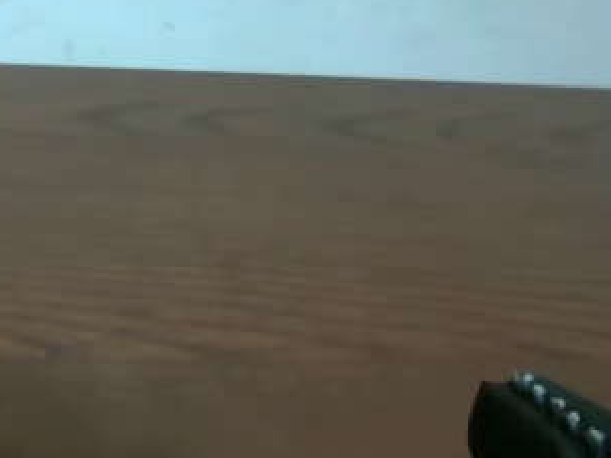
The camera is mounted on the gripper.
Quick one: depth of the spot at (504, 416)? -> 10.3 centimeters from the camera.
Which one is closer up, the spot at (479, 367) or the spot at (145, 420)? -> The spot at (145, 420) is closer.
Please report the distance between the lens and the spot at (563, 70). -> Its depth is about 68.5 centimeters.
Which has the larger distance to the camera, the spot at (504, 294) or the spot at (282, 129)? -> The spot at (282, 129), I'd say.
Estimate how far from the lens the spot at (41, 208) is. -> It's roughly 39.6 centimeters from the lens.
How far is the spot at (504, 294) to the spot at (563, 70)? -> Somewhere around 36.0 centimeters.
